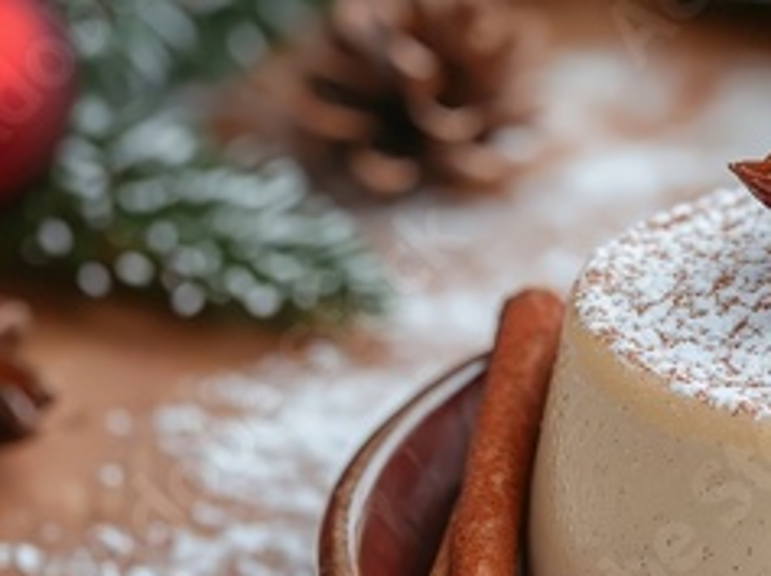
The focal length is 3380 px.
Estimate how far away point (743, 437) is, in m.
0.378
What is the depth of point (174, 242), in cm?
52.6
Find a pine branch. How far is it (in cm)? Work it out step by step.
Location: (190, 226)
Edges: (27, 196), (382, 274)
Apparent size = sqrt((382 - 27)**2 + (274 - 196)**2) = 363 px
Actual size ~ 5.7 cm
Depth = focal length * actual size / apparent size = 3380 * 5.7 / 363 = 53.1 cm
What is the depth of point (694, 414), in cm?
38.2
